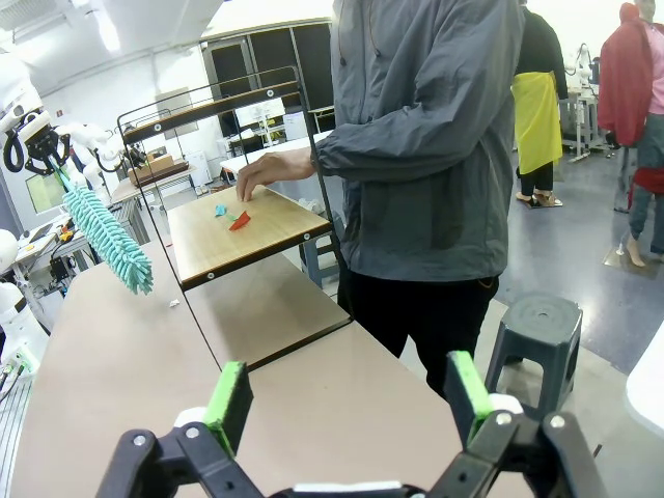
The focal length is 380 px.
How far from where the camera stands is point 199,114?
14.28 inches

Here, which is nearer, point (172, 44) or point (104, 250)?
point (104, 250)

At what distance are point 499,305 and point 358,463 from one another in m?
1.630

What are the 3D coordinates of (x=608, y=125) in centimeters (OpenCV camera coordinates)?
(141.3, -68.8, 145.5)

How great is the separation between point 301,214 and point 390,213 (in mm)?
167

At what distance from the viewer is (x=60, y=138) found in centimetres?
67.3

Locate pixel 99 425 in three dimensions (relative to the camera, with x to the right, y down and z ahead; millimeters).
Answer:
(-341, 243, 431)

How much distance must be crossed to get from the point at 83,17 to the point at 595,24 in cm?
571.9

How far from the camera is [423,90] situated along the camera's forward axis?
1.455 feet

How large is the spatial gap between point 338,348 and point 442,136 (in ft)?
1.028

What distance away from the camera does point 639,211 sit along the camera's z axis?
1522 millimetres

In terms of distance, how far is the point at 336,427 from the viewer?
0.385 m

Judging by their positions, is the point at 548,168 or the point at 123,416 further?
the point at 548,168

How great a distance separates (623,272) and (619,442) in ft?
3.743

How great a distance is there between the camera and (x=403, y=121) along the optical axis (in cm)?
46.5

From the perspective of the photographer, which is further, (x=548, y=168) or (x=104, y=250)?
(x=548, y=168)

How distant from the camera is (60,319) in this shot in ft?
2.513

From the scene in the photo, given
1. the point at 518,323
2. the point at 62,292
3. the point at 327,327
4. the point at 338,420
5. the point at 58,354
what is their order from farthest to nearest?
the point at 62,292 → the point at 518,323 → the point at 58,354 → the point at 327,327 → the point at 338,420

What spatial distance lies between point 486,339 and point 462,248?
3.844 ft

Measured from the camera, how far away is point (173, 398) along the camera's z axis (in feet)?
1.539

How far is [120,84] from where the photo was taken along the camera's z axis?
4751mm

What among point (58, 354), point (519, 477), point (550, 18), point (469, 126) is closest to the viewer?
point (519, 477)

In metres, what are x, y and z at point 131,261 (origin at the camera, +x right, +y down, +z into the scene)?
(-0.371, 0.005, 0.620)
